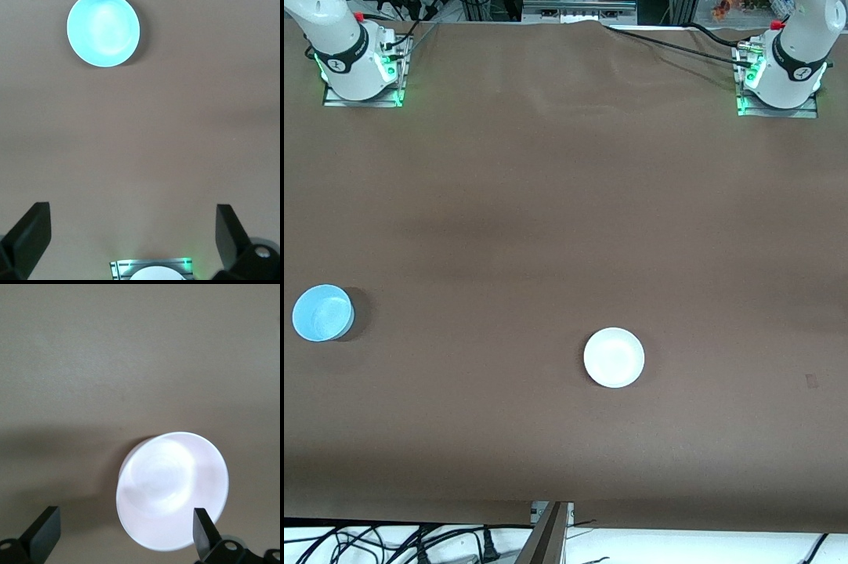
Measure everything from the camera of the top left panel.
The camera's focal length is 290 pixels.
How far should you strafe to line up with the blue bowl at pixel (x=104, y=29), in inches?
2.9 to the left
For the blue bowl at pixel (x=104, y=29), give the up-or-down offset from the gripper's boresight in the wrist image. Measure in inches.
6.1 up
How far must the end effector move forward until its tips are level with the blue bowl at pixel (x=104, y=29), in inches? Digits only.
14.2
